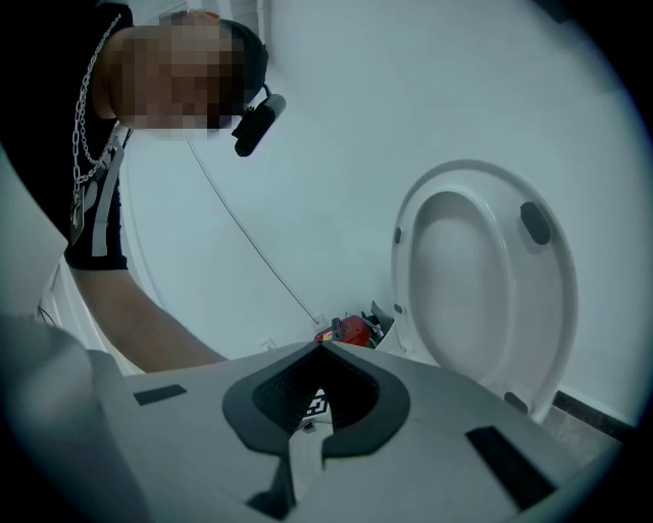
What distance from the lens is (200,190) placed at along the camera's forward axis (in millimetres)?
707

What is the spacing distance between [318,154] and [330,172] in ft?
0.421

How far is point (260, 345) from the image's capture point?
826 millimetres

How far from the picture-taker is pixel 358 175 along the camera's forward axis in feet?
2.602

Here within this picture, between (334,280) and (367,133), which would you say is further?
(334,280)

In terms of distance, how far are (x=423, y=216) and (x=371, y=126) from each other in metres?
0.585

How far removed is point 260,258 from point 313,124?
2.886 ft

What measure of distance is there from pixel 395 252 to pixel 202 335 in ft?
3.720

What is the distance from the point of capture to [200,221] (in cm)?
72.4

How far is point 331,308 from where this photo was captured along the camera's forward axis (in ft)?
2.848

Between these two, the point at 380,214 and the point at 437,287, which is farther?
the point at 380,214

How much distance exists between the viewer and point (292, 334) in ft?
2.781

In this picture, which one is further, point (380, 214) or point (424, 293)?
point (380, 214)

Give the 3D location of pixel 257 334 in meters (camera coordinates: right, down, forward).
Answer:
(-0.398, 0.413, 0.818)

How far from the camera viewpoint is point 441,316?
25.1cm

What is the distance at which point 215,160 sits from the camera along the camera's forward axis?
2.311 ft

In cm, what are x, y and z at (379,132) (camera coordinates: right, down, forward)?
(22.2, -54.8, 50.8)

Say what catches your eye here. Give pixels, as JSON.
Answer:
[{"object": "raised seat", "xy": [480, 276]}]
